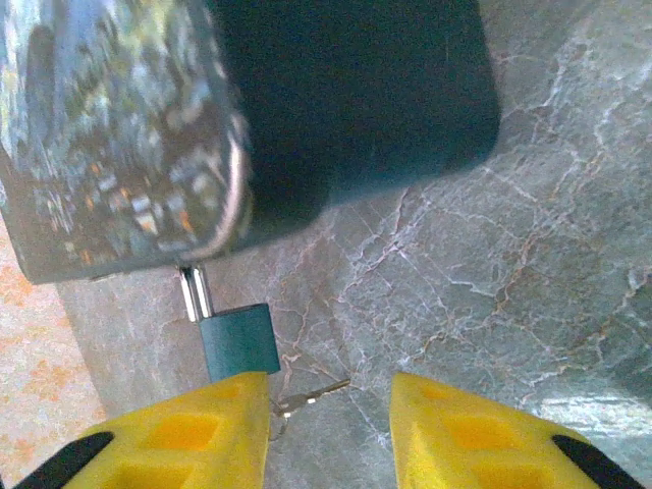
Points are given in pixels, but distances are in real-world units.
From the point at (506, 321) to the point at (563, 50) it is 6 centimeters.
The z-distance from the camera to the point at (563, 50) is 8 centimeters.
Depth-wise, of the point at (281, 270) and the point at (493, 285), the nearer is the point at (493, 285).
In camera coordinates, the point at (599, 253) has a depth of 9 centimeters.
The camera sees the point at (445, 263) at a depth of 11 centimeters.
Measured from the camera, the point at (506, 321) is 10 centimeters away.
